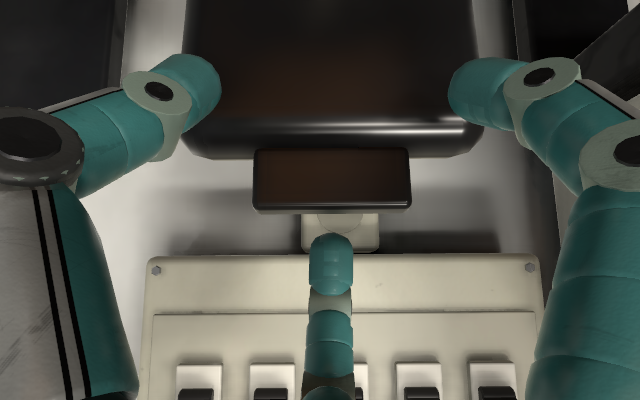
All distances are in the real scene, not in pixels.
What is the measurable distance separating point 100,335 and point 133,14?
0.475 metres

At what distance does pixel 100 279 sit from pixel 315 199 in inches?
3.61

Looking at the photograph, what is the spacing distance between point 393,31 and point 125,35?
38.3 centimetres

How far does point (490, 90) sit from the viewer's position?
102 mm

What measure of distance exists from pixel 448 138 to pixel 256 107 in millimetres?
73

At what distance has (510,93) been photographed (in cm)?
9.5

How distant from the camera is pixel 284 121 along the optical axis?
5.79 inches

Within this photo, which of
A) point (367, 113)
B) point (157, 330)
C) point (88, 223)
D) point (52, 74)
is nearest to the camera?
point (88, 223)

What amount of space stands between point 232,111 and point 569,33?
0.362 m

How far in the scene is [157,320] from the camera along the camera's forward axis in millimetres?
307

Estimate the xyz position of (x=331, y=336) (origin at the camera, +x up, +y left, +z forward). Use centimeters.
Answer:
(-4.9, -0.4, 14.2)

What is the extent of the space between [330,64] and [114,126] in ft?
0.302

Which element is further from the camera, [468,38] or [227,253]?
[227,253]

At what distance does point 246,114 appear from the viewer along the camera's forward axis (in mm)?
147

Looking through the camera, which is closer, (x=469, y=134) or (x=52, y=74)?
(x=469, y=134)

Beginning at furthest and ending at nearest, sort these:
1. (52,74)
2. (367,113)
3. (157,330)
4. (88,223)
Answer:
1. (52,74)
2. (157,330)
3. (367,113)
4. (88,223)

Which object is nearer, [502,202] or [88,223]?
[88,223]

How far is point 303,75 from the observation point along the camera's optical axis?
0.494 ft

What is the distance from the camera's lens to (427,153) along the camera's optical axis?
0.156 metres

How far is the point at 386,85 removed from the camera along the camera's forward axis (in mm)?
149

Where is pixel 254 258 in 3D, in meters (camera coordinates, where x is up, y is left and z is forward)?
(-0.047, 0.053, 0.321)

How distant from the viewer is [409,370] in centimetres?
29.2

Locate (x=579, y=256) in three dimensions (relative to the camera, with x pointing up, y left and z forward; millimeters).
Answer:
(-9, -39, 60)
